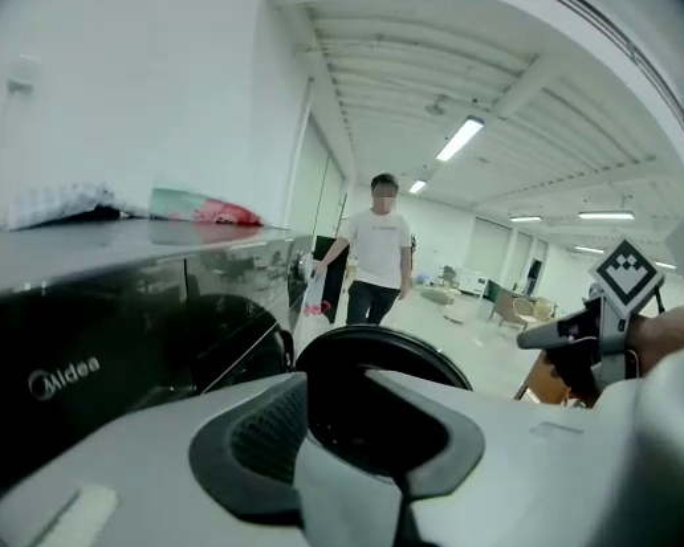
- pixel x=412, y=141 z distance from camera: 283.8 cm
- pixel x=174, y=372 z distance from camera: 12.4 cm
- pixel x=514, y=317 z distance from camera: 320.7 cm
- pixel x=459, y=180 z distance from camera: 383.9 cm
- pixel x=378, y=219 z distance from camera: 148.6 cm
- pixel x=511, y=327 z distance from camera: 348.3 cm
